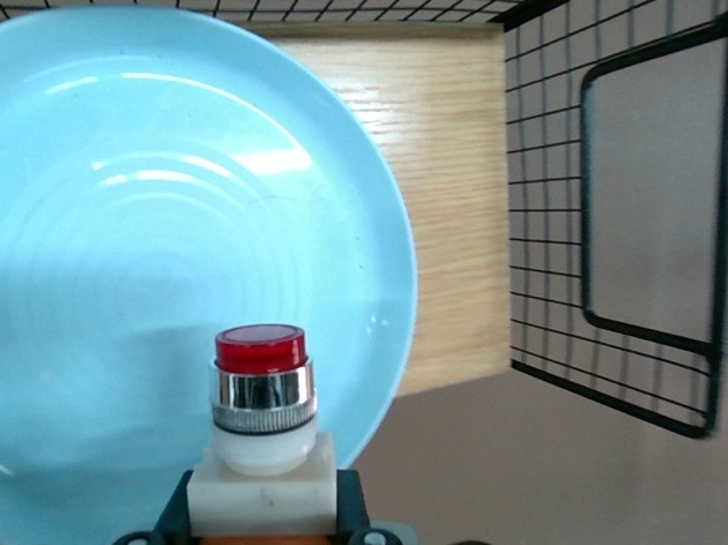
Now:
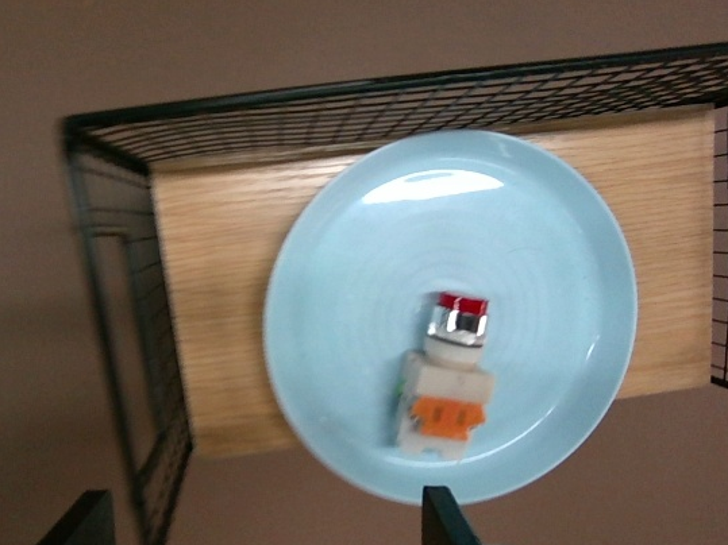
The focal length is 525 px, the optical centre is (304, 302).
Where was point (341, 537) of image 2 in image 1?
out of view
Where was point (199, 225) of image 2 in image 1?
out of view
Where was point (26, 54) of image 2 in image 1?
out of view
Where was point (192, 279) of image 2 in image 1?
out of view
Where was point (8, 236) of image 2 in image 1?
out of view
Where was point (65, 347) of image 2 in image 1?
out of view
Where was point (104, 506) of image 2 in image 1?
on the gripper
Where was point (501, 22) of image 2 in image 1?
out of view
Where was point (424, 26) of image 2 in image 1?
out of view
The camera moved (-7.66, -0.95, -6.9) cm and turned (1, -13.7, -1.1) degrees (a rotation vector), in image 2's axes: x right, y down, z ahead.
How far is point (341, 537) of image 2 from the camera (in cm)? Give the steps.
Match in image 1: out of view, so can't triangulate
Depth ≈ 46.3 cm
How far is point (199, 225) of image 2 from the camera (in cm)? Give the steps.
Match in image 1: out of view, so can't triangulate
Depth ≈ 27.0 cm
